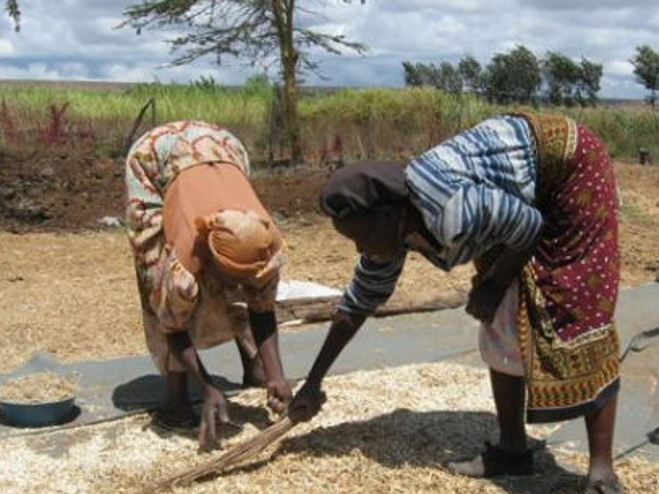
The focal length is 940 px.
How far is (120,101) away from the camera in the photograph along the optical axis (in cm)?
1669

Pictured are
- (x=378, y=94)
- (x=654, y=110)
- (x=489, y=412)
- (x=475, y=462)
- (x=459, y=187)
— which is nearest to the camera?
(x=459, y=187)

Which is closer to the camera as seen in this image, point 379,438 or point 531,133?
point 531,133

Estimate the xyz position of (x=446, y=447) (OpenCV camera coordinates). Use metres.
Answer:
(0.41, 0.71, 3.30)

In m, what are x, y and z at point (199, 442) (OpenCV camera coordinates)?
(-0.45, 0.68, 3.29)

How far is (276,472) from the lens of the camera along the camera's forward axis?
3.00 metres

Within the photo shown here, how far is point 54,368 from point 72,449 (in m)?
0.81

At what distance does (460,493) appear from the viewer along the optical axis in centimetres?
276

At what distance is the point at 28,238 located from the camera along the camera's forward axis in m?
8.43

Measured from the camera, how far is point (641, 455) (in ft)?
10.5

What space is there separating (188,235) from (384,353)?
154 cm

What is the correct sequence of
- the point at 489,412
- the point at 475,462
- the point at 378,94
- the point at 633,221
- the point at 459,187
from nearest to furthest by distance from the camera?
the point at 459,187, the point at 475,462, the point at 489,412, the point at 633,221, the point at 378,94

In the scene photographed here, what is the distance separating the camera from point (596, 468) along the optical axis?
8.65 feet

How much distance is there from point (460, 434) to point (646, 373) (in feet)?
3.82

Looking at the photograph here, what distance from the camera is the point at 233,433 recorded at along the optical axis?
3516mm

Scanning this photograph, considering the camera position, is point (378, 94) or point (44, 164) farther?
point (378, 94)

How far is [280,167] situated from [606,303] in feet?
32.6

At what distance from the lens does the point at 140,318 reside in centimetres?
541

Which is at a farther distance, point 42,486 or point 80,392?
point 80,392

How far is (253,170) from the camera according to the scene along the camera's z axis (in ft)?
39.9

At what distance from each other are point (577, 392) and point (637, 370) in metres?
1.72

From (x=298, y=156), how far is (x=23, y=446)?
9586 millimetres

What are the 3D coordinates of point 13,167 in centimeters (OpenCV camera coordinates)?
(-326, -82, 1003)
